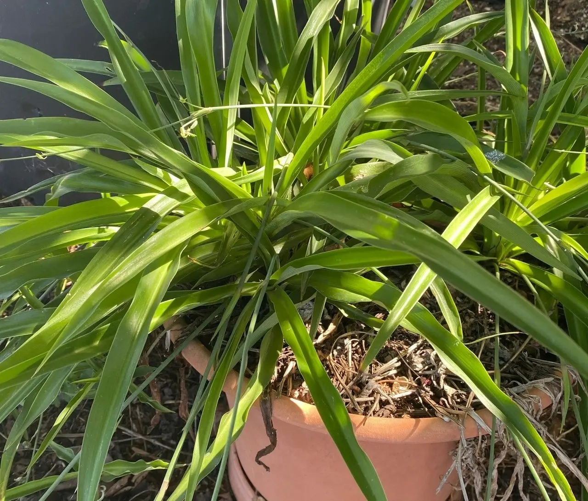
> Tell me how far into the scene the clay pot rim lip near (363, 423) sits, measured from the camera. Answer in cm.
50.4 centimetres or so.
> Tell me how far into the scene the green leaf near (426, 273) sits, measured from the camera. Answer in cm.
42.9 centimetres or so.
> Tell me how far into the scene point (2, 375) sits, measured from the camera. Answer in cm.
42.0 centimetres or so.
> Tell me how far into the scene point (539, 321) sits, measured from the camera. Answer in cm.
33.1 centimetres or so.
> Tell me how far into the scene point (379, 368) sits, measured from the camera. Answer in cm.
55.0 centimetres or so.
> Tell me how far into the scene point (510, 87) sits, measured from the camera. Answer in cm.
52.4 centimetres or so.
